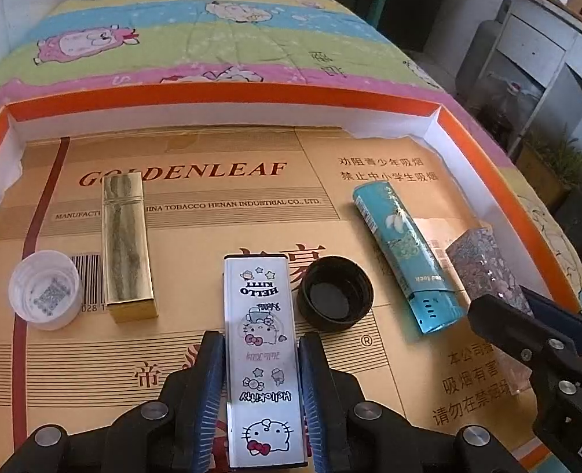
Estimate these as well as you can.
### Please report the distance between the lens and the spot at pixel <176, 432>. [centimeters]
7.0

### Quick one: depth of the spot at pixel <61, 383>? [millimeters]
102

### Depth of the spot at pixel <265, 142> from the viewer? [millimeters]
213

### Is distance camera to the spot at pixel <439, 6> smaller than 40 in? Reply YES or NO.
NO

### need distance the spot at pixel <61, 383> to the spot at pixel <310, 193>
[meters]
0.150

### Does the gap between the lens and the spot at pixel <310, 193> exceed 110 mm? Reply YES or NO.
YES

